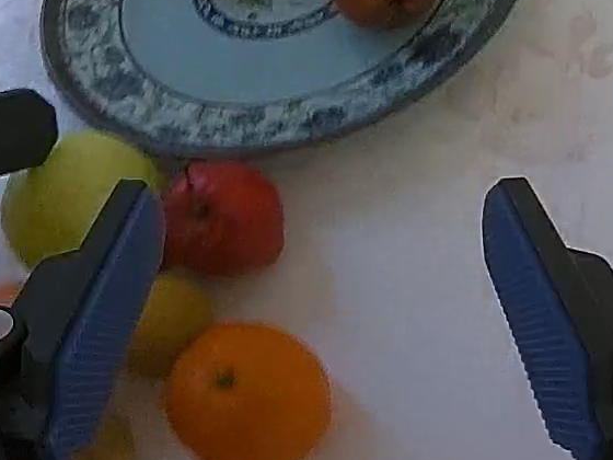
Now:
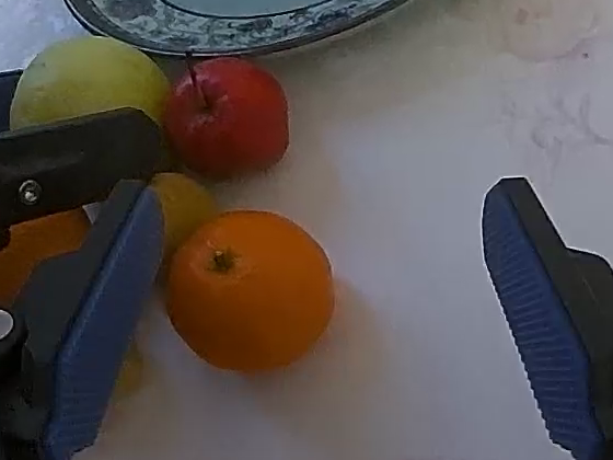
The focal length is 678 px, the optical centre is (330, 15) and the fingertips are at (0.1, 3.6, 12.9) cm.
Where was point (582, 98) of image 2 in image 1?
[578, 204]
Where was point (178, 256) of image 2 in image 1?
[179, 366]
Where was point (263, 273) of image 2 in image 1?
[259, 379]
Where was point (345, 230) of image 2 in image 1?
[339, 335]
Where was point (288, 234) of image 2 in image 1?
[284, 344]
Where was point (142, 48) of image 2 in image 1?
[135, 141]
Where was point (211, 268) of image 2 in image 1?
[211, 385]
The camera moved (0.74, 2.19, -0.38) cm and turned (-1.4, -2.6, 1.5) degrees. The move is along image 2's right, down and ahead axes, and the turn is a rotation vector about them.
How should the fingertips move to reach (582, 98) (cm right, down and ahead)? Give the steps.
Match in image 1: (578, 204)
Lens distortion: too large to triangulate
Estimated depth ≈ 16.0 cm
Right of the camera ≈ 6.3 cm
Down from the camera ≈ 2.1 cm
Offset = (right, down, depth) - fingertips = (6.3, 2.1, 16.0) - (0.1, 3.6, 12.9) = (6.2, -1.5, 3.1) cm
If I closed now, would that point be between the fingertips? no
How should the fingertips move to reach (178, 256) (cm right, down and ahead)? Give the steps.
Match in image 1: (179, 366)
Lens distortion: too large to triangulate
Estimated depth ≈ 13.4 cm
Right of the camera ≈ -3.2 cm
Down from the camera ≈ 5.1 cm
Offset = (right, down, depth) - fingertips = (-3.2, 5.1, 13.4) - (0.1, 3.6, 12.9) = (-3.3, 1.5, 0.5) cm
If I closed now, would that point be between the fingertips? maybe
